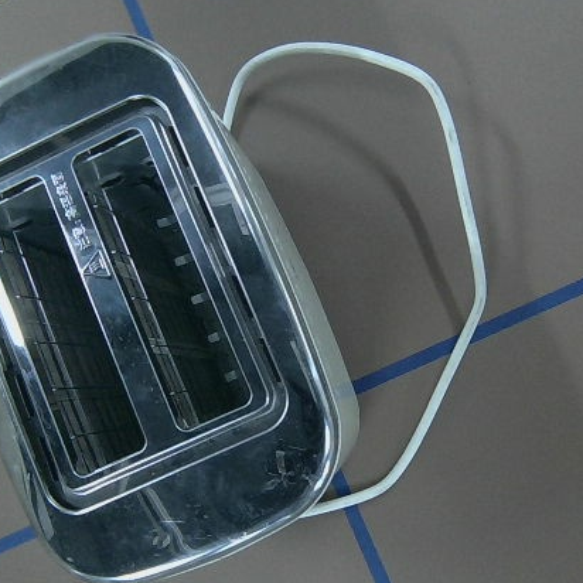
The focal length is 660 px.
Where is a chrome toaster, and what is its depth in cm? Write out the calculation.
Position in the image: (143, 334)
Opposite edges: (33, 65), (231, 552)
Size in pixels = sqrt((231 - 33)^2 + (552 - 65)^2) = 526 px
True size: about 24.9 cm
Depth = focal length * true size / size in pixels = 660 * 24.9 / 526 = 31.2 cm
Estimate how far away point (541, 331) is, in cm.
45.8
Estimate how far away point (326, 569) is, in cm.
46.7
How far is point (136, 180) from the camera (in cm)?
35.7
